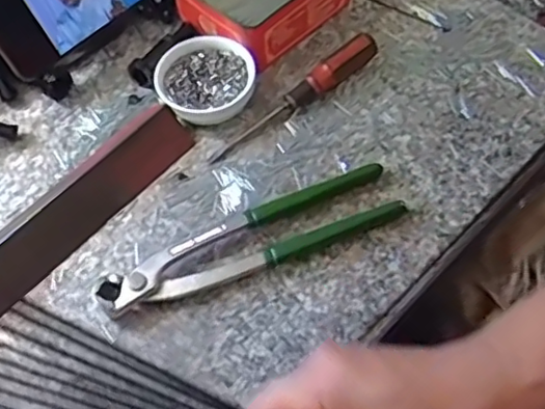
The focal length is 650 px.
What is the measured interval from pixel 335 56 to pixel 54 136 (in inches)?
8.62

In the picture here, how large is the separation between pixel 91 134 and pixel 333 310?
0.720ft

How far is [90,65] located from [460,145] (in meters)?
0.294

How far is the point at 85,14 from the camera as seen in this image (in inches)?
19.01

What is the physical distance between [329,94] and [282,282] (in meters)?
0.158

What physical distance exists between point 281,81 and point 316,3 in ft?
0.221

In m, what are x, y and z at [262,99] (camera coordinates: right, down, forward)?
(-0.008, -0.081, 0.487)

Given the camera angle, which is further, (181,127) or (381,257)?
(181,127)

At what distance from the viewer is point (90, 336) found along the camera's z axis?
1.306 feet

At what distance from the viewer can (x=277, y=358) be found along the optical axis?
0.390 metres

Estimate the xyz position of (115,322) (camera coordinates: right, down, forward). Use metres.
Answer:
(-0.096, 0.071, 0.402)

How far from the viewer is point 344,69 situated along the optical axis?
0.478 m

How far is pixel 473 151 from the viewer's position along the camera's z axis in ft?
1.499

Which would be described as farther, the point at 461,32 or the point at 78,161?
the point at 461,32

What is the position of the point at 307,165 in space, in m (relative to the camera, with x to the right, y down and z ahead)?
(0.024, -0.028, 0.455)

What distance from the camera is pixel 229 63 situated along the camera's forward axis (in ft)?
1.567

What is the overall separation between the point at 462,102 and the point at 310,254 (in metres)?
0.168

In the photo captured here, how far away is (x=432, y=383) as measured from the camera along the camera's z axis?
0.941 ft

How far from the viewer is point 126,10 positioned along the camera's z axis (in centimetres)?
51.7

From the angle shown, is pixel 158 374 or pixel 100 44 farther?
pixel 100 44

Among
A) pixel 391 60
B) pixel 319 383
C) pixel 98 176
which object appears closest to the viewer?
pixel 319 383

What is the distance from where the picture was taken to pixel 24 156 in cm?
47.0

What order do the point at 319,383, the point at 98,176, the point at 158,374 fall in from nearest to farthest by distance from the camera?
the point at 319,383 < the point at 158,374 < the point at 98,176
